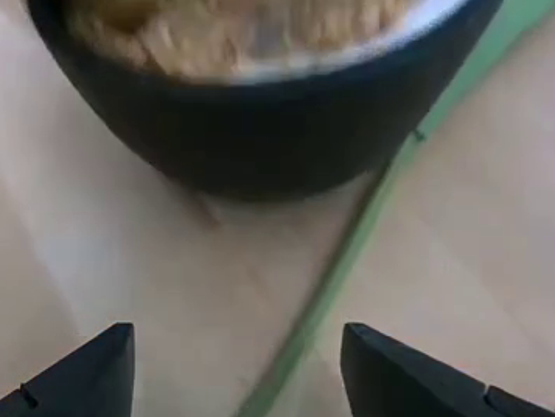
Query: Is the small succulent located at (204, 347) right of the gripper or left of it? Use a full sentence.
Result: I can't spot any small succulent.
Query: Where in the image do you see the long thin green flower stalk, and how far from the camera (in cm)?
Result: (322, 305), 12.1 centimeters
